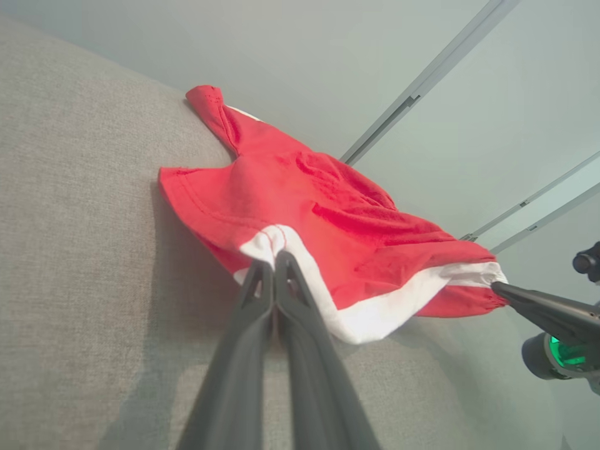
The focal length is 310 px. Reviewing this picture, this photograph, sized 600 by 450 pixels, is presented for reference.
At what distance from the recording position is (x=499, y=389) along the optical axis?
1.293ft

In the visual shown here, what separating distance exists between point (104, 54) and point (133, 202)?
18.98 inches

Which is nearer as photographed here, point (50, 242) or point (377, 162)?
point (50, 242)

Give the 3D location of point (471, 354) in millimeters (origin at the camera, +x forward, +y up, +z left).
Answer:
(397, -161, -213)

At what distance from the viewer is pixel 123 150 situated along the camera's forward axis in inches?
8.31

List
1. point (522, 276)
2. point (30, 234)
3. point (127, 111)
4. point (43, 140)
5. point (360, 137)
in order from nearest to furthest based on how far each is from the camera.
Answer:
point (30, 234)
point (43, 140)
point (127, 111)
point (360, 137)
point (522, 276)

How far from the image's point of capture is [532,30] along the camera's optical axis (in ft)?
2.409

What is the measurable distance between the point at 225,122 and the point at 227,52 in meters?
0.336

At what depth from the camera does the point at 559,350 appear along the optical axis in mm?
295

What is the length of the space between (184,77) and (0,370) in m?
0.594

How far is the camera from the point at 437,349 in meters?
0.342

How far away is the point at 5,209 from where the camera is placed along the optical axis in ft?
0.452

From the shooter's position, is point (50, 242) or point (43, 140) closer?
point (50, 242)

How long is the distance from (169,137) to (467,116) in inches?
36.02

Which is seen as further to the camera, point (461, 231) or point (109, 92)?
point (461, 231)

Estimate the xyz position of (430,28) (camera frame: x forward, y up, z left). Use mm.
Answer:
(652, 420, -279)

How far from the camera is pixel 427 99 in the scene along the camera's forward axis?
813mm

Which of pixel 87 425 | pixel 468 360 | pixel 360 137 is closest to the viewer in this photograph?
pixel 87 425

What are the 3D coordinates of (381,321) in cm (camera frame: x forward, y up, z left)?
(19.9, -6.1, -5.1)

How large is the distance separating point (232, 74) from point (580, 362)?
0.656 metres

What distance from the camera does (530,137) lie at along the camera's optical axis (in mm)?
1068

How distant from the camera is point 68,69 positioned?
0.771ft

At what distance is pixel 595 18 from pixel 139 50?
1.074 meters
